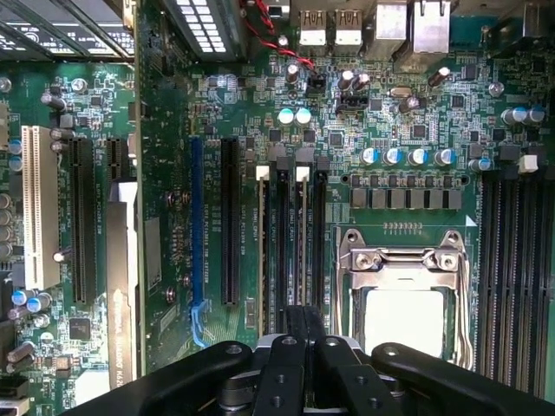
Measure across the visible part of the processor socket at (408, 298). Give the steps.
Real size ≈ 7.4 cm
Opposite edges: (335, 297), (468, 299)
Size in pixels = sqrt((468 - 335)^2 + (299 - 297)^2) = 133 px
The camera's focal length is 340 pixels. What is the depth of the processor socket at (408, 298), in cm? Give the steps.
Depth = focal length * real size / size in pixels = 340 * 7.4 / 133 = 18.9 cm
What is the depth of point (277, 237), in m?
0.187
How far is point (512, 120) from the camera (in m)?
0.182
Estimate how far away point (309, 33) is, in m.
0.168
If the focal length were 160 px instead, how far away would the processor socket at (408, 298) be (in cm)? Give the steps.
Depth = focal length * real size / size in pixels = 160 * 7.4 / 133 = 8.9 cm
